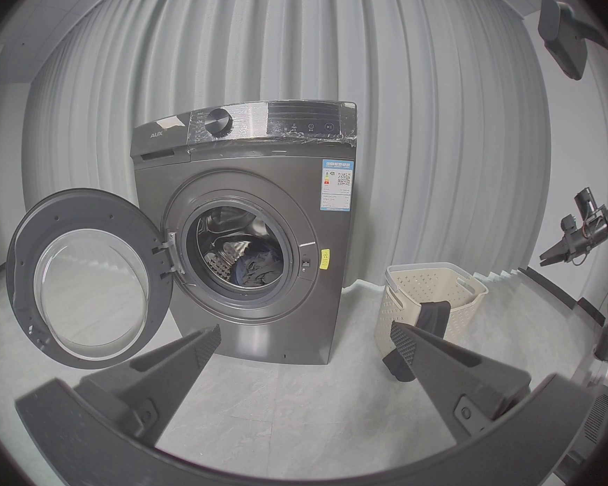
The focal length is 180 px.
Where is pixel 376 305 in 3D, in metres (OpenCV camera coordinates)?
(0.415, 0.359, 0.973)

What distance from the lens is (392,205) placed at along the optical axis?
0.930 m

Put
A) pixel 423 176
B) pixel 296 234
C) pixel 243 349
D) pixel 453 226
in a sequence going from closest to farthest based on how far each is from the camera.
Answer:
pixel 296 234 < pixel 243 349 < pixel 423 176 < pixel 453 226

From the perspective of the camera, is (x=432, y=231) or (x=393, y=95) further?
(x=432, y=231)

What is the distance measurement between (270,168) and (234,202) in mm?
119

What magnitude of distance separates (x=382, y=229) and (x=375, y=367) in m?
0.719

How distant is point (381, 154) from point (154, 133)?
99.3 centimetres

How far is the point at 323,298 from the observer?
1.608ft

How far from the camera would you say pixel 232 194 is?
15.74 inches

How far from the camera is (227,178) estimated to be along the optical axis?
1.257ft

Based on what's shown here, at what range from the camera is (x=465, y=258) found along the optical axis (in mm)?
1027

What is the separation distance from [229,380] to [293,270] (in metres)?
0.512

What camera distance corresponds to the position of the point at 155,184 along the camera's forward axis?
382mm

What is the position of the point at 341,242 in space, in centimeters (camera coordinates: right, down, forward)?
(9.0, -0.1, 42.5)

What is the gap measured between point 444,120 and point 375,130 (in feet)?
1.386

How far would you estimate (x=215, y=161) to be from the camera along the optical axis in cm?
35.7

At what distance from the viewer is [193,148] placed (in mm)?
342

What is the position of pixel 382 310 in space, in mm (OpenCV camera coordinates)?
(320, 278, 677)

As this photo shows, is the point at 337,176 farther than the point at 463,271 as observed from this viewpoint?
No

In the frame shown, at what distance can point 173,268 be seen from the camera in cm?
45.8

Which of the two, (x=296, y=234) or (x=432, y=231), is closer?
(x=296, y=234)

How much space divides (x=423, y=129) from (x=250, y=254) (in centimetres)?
109.8

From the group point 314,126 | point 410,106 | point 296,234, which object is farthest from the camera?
point 410,106
